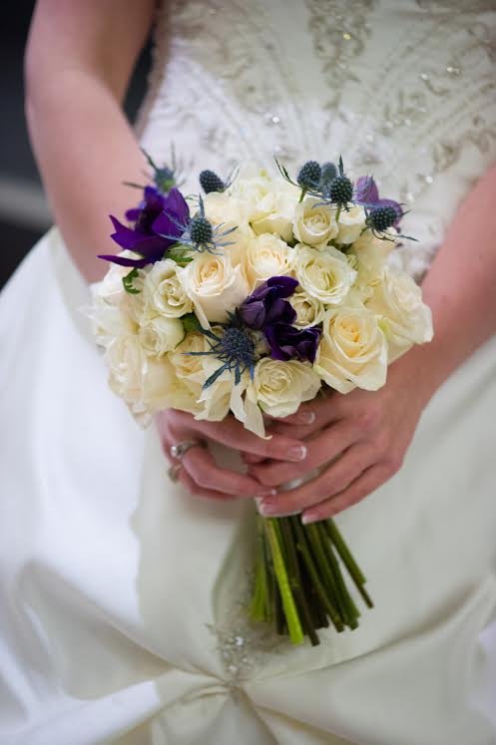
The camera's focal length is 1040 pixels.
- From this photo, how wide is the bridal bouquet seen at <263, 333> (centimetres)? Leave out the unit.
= 24.1
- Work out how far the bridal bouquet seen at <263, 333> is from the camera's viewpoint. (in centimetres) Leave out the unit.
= 76.5
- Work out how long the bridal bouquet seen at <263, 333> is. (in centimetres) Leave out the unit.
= 35.0
